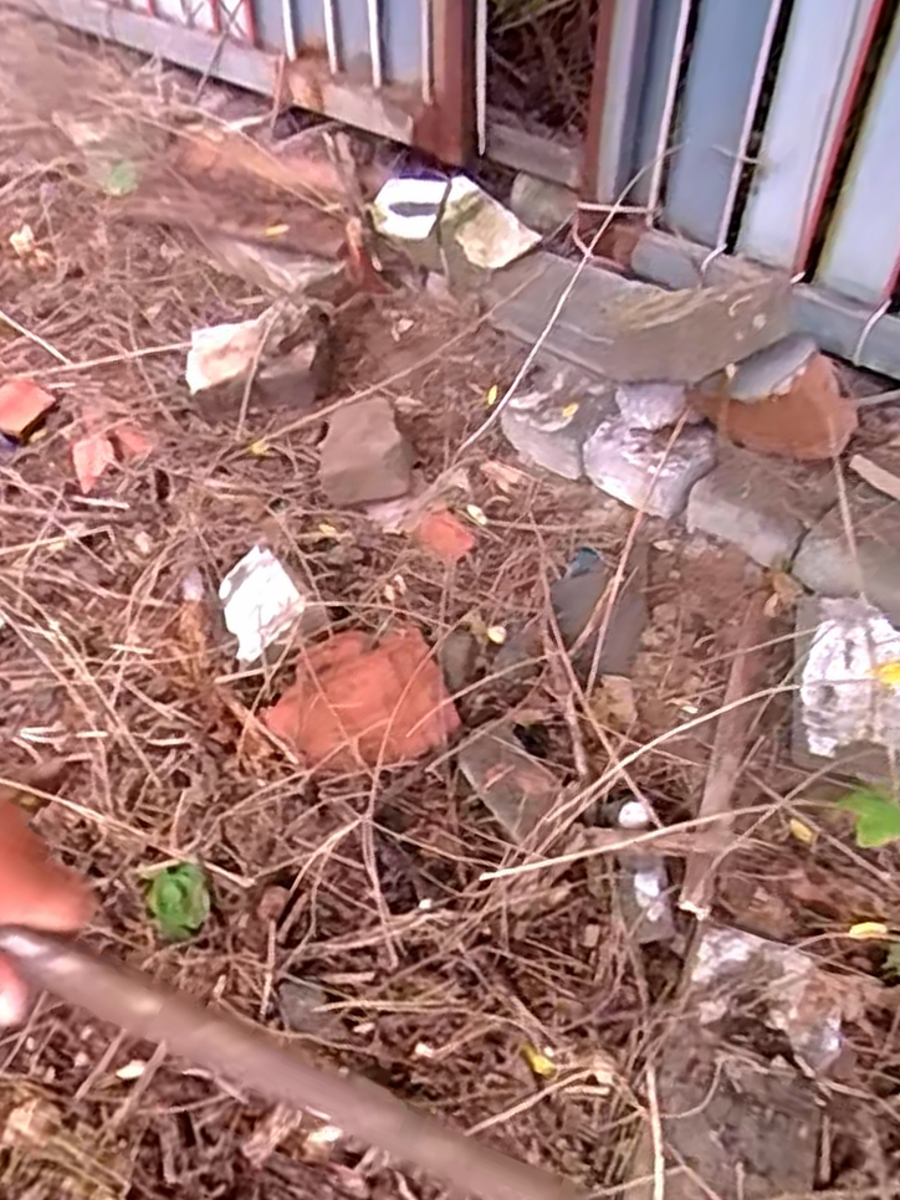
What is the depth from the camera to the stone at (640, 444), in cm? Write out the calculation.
Edges: (684, 386), (615, 499)
Actual span across the view ≈ 13.7 cm
Span in the image = √((684 - 615)² + (499 - 386)²) = 132 px
Focal length ≈ 890 px
Depth = focal length × actual span / span in the image = 890 × 13.7 / 132 = 92.4 cm
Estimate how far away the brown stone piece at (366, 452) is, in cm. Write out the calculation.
Edges: (364, 399), (364, 505)
Actual span across the view ≈ 12.3 cm
Span in the image = 505 - 399 = 106 px
Depth = focal length × actual span / span in the image = 890 × 12.3 / 106 = 103.3 cm
